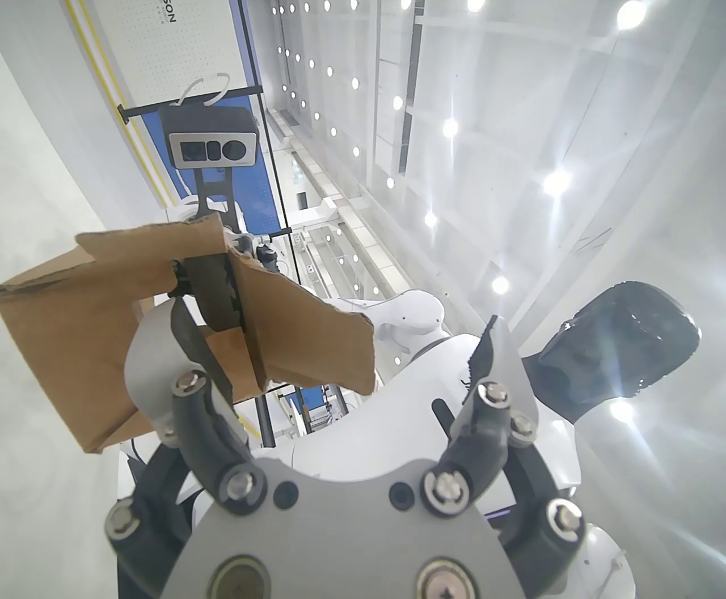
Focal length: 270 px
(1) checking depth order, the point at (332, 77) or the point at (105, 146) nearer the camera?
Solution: point at (105, 146)
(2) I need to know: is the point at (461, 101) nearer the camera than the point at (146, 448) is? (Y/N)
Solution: N
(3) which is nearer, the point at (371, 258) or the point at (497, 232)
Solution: point at (497, 232)
